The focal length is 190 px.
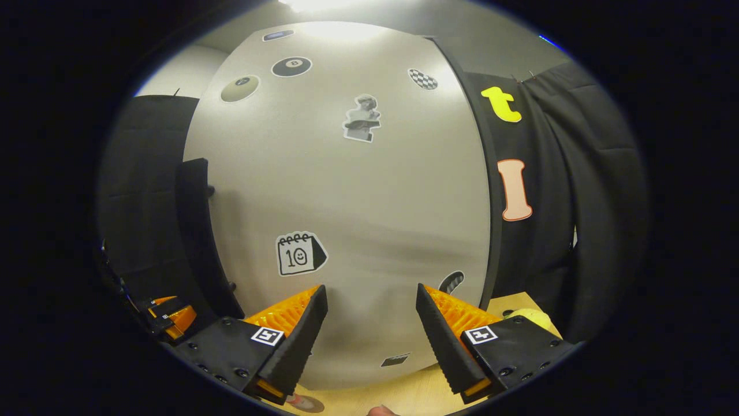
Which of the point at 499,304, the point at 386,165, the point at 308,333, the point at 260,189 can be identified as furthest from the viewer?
the point at 499,304

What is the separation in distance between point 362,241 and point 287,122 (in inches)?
5.44

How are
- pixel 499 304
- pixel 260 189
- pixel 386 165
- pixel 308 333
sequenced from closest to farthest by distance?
pixel 308 333 → pixel 260 189 → pixel 386 165 → pixel 499 304

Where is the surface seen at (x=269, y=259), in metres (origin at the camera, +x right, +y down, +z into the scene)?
(-0.084, 0.044, 0.132)

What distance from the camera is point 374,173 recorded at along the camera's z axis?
0.531 ft

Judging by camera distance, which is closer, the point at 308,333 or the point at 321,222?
the point at 308,333

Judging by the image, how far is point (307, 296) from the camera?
118mm

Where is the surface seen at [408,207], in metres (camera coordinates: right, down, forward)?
(0.036, -0.006, 0.173)

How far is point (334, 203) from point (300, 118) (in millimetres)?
94

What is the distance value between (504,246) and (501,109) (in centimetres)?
72.5

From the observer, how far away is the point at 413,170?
17.5cm

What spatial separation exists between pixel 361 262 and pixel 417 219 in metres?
0.071

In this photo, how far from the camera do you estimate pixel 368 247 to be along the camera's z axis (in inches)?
6.32

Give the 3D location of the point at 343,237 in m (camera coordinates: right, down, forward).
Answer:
(-0.023, 0.024, 0.153)

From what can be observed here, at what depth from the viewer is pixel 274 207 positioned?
134 millimetres

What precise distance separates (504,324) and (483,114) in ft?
0.900

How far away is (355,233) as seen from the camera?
0.515 feet

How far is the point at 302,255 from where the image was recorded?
141 millimetres

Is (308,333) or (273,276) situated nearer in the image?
(308,333)

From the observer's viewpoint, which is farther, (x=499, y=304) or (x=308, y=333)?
(x=499, y=304)

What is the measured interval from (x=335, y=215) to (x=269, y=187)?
0.061 metres

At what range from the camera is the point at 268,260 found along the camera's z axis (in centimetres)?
13.2

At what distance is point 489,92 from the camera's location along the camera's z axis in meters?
0.592
